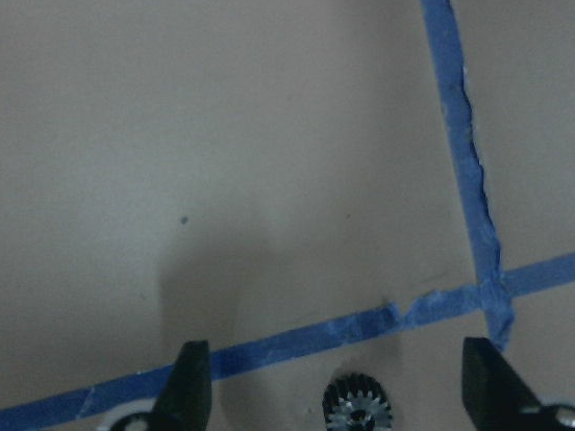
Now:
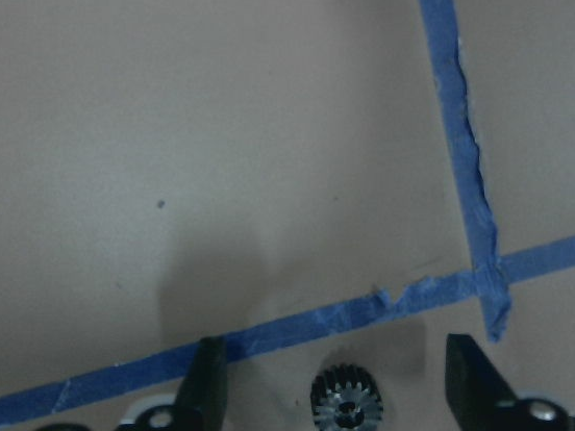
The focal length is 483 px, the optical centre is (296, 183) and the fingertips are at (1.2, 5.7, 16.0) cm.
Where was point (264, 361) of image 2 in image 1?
[279, 370]
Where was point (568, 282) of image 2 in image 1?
[568, 296]
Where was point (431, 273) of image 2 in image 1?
[438, 287]
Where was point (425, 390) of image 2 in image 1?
[433, 400]
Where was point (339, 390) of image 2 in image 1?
[350, 398]
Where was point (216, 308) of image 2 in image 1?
[233, 319]
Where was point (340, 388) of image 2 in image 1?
[351, 397]
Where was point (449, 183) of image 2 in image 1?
[455, 202]
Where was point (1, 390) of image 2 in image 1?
[27, 397]
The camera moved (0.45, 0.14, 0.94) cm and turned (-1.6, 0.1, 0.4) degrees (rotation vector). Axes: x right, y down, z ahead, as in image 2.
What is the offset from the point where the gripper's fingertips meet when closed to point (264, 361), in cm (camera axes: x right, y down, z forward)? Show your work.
Match in image 1: (279, 370)
Lens distortion: small
Corrected for the turn = (279, 370) rotated by (1.6, -0.1, -0.4) degrees = (280, 355)
Disparity in x = 280 - 264 = 16 px
Pixels from centre = 280 - 296 = -16 px
Depth = (focal length * move right - pixels from centre * move ahead) / disparity = (483 * 0.45 - (-16) * 0.94) / 16 = (217.35 - (-15.04)) / 16 = 232.39 / 16 = 14.5 cm
Right of the camera = (x - centre x) * depth / focal length = (264 - 296) * 14.5 / 483 = -1.0 cm
Down from the camera = (y - centre y) * depth / focal length = (361 - 183) * 14.5 / 483 = 5.3 cm
From the fingertips = (right, down, depth) - fingertips = (-1.0, 5.3, 14.5) - (1.2, 5.7, 16.0) = (-2.2, -0.4, -1.5) cm
Is that point where the fingertips would close? maybe
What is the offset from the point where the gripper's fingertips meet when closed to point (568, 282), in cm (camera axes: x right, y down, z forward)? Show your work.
Match in image 1: (568, 296)
Lens distortion: small
Corrected for the turn = (568, 296) rotated by (1.6, -0.1, -0.4) degrees = (566, 280)
Disparity in x = 566 - 568 = -2 px, too small to triangulate
Estimated depth ≈ 15.6 cm
Right of the camera = (x - centre x) * depth / focal length = (568 - 296) * 15.6 / 483 = 8.8 cm
Down from the camera = (y - centre y) * depth / focal length = (282 - 183) * 15.6 / 483 = 3.2 cm
From the fingertips = (right, down, depth) - fingertips = (8.8, 3.2, 15.6) - (1.2, 5.7, 16.0) = (7.6, -2.5, -0.4) cm
Is that point where the fingertips would close? no
